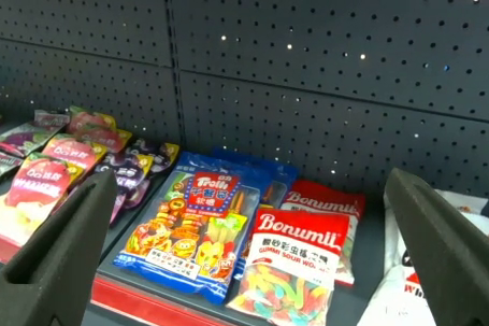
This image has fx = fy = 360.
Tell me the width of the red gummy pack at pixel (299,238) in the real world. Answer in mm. Somewhere near 110 millimeters.
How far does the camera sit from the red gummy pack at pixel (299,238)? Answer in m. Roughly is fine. Roughly 0.47 meters.
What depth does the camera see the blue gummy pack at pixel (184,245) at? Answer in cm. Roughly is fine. Maybe 48 centimeters.
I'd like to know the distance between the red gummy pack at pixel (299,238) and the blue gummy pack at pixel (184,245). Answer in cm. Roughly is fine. My estimate is 15 centimeters.
